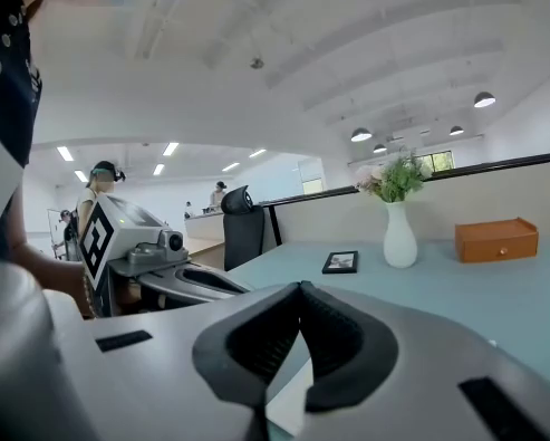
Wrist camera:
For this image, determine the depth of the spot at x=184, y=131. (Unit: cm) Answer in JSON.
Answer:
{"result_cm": 222.5}
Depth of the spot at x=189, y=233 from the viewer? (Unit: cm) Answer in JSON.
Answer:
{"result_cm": 224.0}
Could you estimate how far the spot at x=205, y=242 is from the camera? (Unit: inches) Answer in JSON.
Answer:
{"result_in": 63.4}
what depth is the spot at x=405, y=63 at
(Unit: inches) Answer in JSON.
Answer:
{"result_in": 77.5}
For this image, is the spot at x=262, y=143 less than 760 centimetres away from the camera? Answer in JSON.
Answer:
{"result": true}
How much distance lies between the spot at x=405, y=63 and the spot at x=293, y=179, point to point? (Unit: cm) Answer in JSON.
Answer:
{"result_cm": 465.6}
